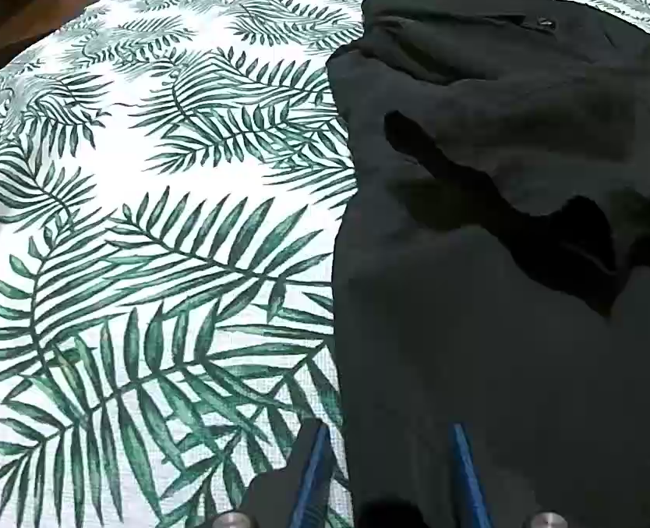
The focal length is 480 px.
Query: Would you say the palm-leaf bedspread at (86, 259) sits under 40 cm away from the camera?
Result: Yes
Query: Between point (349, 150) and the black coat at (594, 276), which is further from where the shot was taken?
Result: Farther: point (349, 150)
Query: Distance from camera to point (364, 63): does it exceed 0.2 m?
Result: Yes
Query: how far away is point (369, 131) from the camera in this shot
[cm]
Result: Somewhere near 26.0 cm.
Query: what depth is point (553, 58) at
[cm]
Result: 36.7 cm or so.
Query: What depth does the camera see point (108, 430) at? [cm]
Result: Around 13.2 cm.
